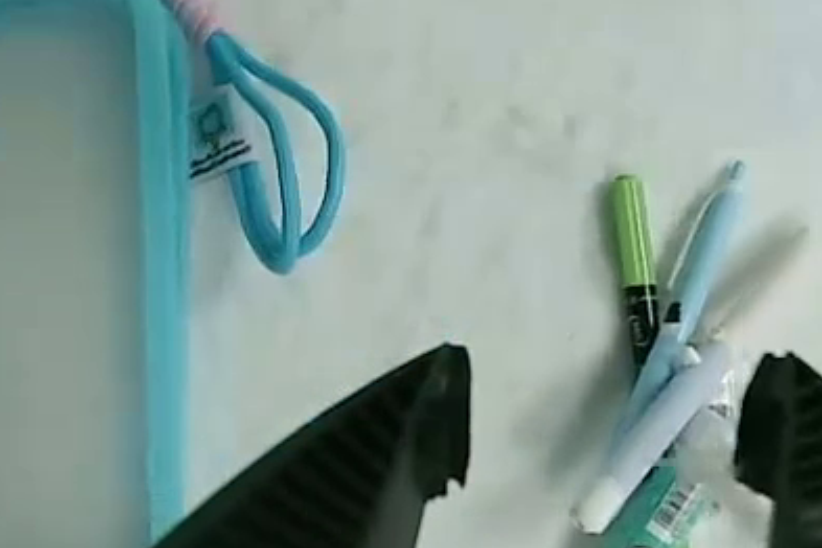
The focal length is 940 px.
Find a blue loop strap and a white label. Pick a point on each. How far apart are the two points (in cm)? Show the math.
Blue loop strap: at (279, 243), depth ≈ 30.2 cm
White label: at (222, 145), depth ≈ 30.5 cm
Gap in the image plane ≈ 3.7 cm
Depth gap = 30.5 - 30.2 = 0.3 cm
Distance = √(gap in the image plane² + depth gap²) = √(3.7² + 0.3²) = 3.7 cm
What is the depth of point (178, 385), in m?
0.300
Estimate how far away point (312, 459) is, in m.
0.110
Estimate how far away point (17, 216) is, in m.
0.300
